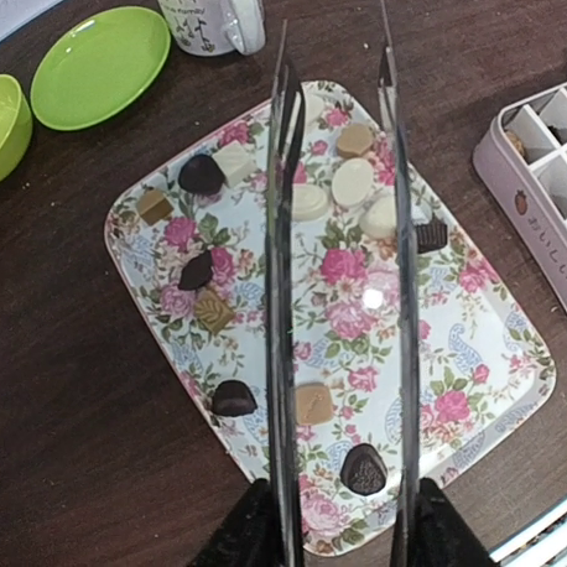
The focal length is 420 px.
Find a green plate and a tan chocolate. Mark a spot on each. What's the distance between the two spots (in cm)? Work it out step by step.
Green plate: at (100, 66), depth ≈ 32.2 cm
Tan chocolate: at (357, 139), depth ≈ 29.1 cm
Offset across the image ≈ 26.5 cm
Depth offset = 32.2 - 29.1 = 3.1 cm
Distance = sqrt(offset across the image^2 + depth offset^2) = sqrt(26.5^2 + 3.1^2) = 26.7 cm
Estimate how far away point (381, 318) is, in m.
0.279
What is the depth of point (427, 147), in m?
0.317
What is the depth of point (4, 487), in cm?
24.6
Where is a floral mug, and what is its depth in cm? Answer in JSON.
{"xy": [211, 9], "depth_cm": 26.8}
